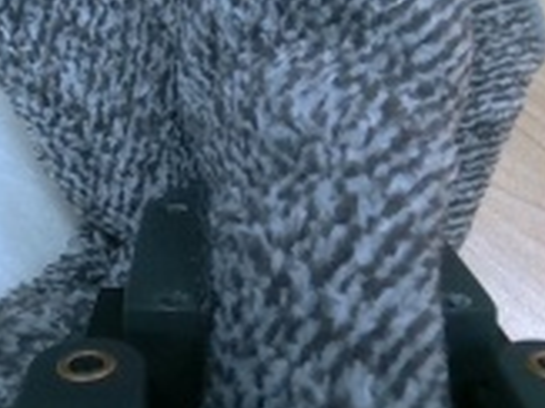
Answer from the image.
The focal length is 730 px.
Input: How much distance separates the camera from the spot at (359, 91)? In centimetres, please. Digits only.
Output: 8
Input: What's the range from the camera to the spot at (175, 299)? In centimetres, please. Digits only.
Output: 8
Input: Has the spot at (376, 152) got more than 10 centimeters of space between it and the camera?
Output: Nope
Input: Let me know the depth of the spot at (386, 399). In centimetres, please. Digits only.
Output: 7
